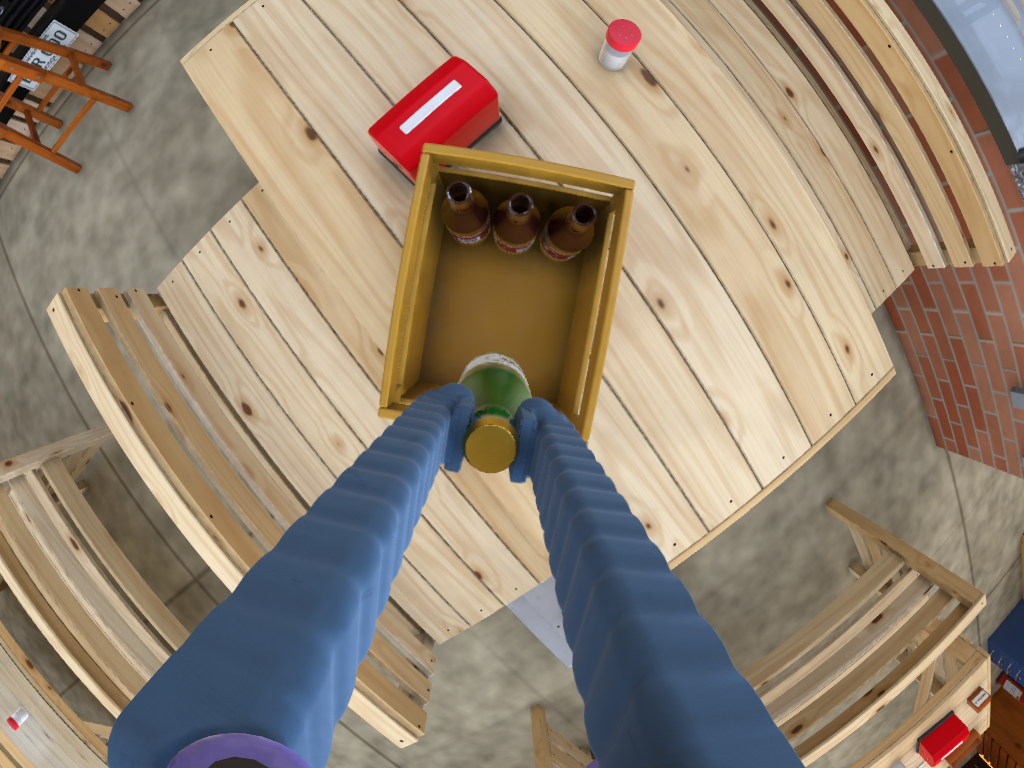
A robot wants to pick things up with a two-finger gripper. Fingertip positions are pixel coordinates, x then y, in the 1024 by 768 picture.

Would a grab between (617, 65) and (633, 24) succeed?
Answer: Yes

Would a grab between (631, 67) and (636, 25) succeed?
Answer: Yes

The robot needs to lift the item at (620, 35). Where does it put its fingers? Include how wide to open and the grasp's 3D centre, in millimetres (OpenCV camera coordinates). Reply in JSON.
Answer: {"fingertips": [[599, 33], [641, 52]], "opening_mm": 71, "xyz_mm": [166, -522, 626]}

